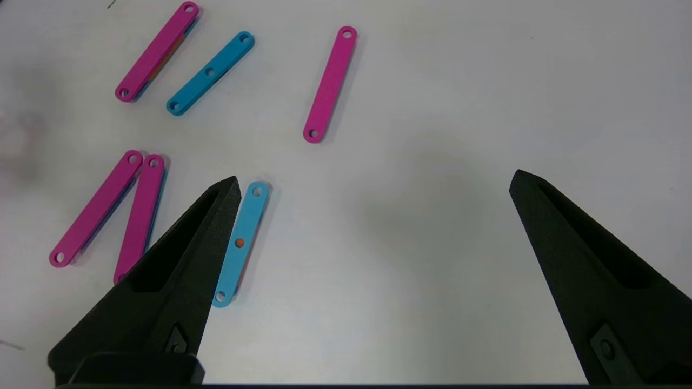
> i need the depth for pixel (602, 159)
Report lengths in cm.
Approximately 34.0 cm
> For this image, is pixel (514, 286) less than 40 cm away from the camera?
Yes
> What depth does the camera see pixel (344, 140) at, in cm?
Approximately 35.2 cm
